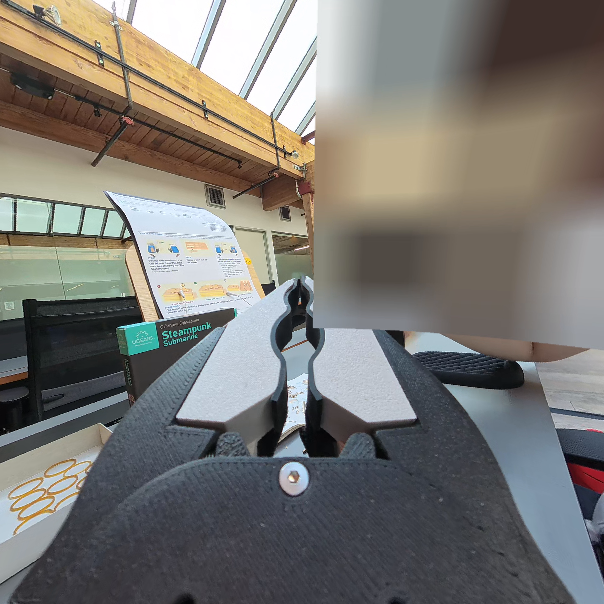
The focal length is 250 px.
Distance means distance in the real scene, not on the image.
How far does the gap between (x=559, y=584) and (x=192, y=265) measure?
0.701 m

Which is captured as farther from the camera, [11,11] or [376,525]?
[11,11]

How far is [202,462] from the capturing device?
2.09 inches

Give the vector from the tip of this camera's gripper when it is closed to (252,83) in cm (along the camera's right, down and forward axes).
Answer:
(-77.3, -339.3, 380.5)

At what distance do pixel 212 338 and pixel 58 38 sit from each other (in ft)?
12.696

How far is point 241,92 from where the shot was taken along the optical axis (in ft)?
13.330

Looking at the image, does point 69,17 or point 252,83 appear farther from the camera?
point 252,83

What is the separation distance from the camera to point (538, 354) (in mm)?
377

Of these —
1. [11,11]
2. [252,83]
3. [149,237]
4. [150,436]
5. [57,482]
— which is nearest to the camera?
[150,436]

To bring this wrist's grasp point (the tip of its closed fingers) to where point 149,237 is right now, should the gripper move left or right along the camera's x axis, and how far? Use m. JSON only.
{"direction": "left", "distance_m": 0.359}

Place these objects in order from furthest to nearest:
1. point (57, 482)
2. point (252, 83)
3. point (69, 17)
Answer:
point (252, 83) → point (69, 17) → point (57, 482)

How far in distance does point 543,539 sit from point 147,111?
4110 millimetres

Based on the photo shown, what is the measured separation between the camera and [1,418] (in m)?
1.268

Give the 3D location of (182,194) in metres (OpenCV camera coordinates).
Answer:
(-2.110, -1.888, 4.466)

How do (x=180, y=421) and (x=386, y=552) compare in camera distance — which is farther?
(x=180, y=421)

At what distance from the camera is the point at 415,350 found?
633mm

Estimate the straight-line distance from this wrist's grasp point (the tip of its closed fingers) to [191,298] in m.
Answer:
0.529

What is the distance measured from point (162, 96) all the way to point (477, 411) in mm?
4160

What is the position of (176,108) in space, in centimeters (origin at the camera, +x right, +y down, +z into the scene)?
(-155.6, -239.1, 312.9)

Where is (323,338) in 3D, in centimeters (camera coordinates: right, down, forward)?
(0.8, 1.3, 9.2)

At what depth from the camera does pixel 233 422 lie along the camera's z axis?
6.5 centimetres

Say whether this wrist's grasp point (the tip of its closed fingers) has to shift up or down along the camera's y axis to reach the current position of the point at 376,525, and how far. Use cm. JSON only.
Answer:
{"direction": "down", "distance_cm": 5.3}

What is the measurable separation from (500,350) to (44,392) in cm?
160.0

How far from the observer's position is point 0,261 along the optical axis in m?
2.910

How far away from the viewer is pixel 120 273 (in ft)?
12.365

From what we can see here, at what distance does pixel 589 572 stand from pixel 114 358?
5.188 feet

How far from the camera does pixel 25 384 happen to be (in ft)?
4.031
